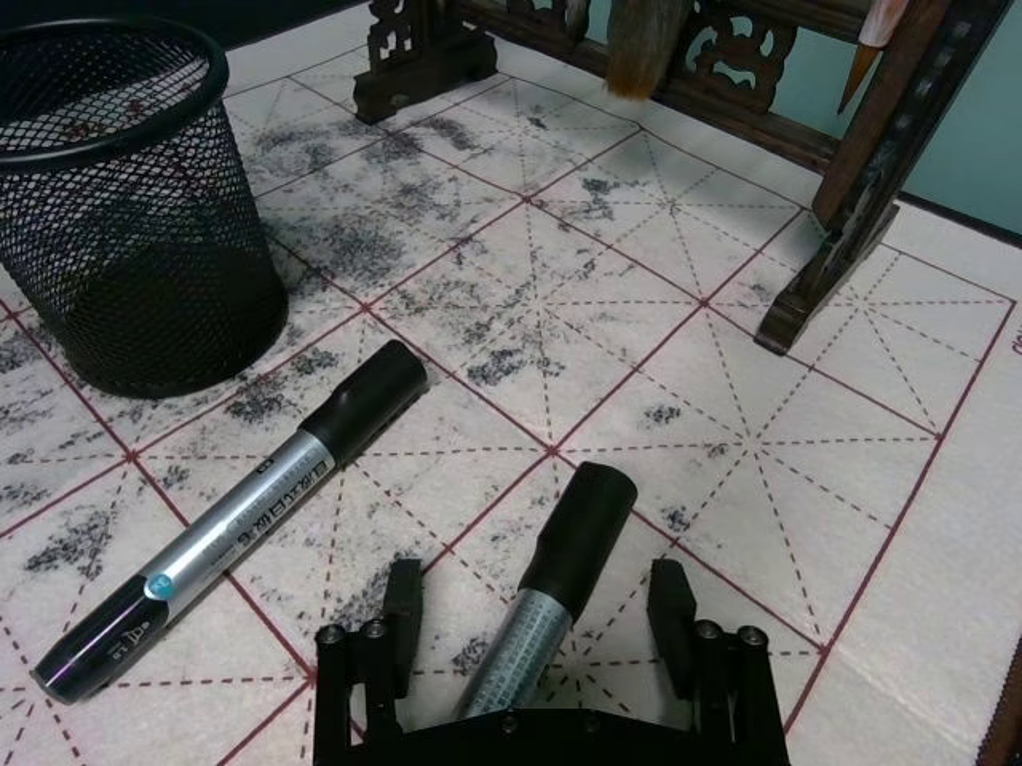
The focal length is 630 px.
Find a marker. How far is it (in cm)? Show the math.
Location: (331, 438)
Endpoints: (214, 505), (251, 547)
Span in pixels = sqrt((251 - 214)^2 + (547 - 505)^2) = 56 px
Actual span: about 1.6 cm
Depth = focal length * actual span / span in pixels = 630 * 1.6 / 56 = 18.0 cm
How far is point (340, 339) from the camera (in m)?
0.245
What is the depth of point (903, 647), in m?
0.175
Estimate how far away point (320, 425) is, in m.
0.200
